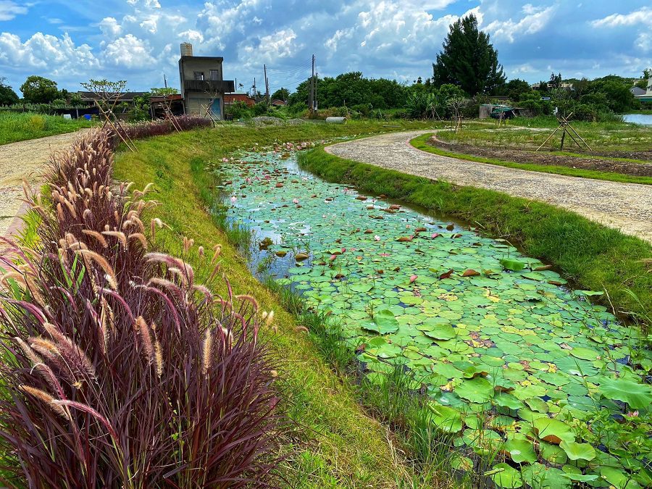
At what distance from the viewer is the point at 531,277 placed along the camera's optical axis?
4.92 meters

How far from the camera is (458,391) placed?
9.71 ft

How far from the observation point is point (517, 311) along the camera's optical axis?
4082 millimetres

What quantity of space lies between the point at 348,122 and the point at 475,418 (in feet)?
96.5

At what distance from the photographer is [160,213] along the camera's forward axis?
554 cm

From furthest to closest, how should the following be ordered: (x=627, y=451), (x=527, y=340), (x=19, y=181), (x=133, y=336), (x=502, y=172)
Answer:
(x=502, y=172) > (x=19, y=181) > (x=527, y=340) > (x=627, y=451) > (x=133, y=336)

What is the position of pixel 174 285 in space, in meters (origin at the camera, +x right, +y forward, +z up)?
(-0.49, 1.35, -0.13)

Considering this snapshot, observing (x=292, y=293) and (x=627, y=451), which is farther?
(x=292, y=293)

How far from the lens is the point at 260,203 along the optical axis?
8.99 metres

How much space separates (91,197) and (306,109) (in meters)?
38.4

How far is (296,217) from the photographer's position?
7797 mm

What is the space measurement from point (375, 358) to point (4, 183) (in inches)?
276

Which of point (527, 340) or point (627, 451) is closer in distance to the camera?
point (627, 451)

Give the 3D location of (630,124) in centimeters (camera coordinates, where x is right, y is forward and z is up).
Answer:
(2027, 2784, 795)

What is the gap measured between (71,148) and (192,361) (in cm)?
730

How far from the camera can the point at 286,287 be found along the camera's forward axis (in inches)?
190

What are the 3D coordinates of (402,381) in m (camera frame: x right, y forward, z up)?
(0.54, 2.97, -0.97)

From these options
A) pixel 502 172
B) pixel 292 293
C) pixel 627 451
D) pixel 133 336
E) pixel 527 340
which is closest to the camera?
pixel 133 336

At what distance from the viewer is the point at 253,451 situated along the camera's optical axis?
1626 mm

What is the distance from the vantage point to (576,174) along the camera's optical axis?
32.6ft

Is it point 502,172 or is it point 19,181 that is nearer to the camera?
point 19,181

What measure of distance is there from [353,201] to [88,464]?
8.03 m

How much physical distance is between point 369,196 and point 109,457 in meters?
8.58
